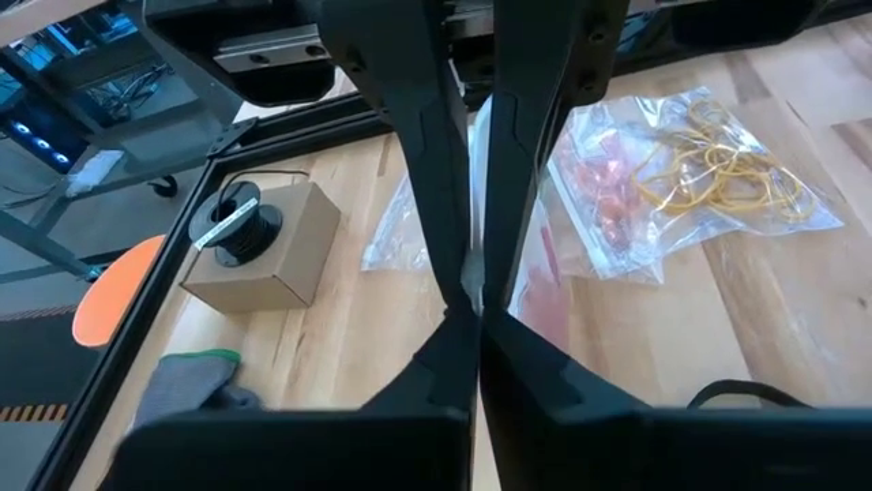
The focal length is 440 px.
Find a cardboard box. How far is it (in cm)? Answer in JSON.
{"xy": [274, 281], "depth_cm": 35.3}
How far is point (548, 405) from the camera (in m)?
0.059
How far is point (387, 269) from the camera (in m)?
0.378
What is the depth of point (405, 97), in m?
0.109
